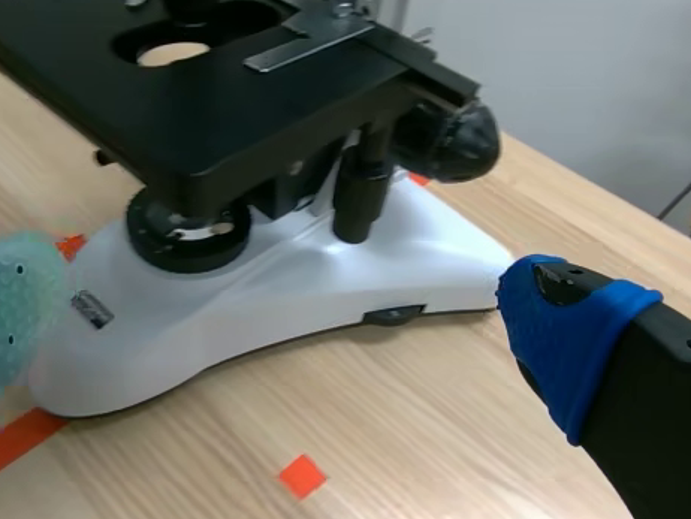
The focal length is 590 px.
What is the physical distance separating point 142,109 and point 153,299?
0.123 m

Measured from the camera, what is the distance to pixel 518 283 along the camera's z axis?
0.114m

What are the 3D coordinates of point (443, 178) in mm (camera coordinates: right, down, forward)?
(50, -41, 303)

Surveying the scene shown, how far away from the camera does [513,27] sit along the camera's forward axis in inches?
48.32

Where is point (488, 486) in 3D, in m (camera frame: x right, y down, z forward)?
(0.078, 0.125, 0.323)

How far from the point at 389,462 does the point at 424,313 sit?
10.2cm

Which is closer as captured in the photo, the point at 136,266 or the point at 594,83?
the point at 136,266

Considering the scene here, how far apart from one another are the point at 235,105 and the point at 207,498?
197 millimetres

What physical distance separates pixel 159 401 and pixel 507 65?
118.2 cm

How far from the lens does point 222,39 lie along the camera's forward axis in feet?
0.832

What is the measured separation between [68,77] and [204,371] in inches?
7.58

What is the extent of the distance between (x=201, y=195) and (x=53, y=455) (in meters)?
0.195

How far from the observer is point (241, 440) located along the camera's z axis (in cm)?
31.4

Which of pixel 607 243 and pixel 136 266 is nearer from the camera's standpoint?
pixel 136 266

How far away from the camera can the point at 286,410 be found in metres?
0.332

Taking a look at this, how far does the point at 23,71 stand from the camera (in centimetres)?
19.8

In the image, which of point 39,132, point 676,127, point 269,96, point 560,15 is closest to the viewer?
point 269,96

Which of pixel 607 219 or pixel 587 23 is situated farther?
pixel 587 23

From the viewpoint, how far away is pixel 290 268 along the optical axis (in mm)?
317

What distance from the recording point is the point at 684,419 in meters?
0.076

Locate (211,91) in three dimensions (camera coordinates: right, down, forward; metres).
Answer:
(-0.046, -0.058, 0.201)

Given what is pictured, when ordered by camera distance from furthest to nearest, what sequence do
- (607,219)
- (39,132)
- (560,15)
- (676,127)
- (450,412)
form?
1. (676,127)
2. (560,15)
3. (607,219)
4. (39,132)
5. (450,412)

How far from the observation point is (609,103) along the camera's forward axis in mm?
1334
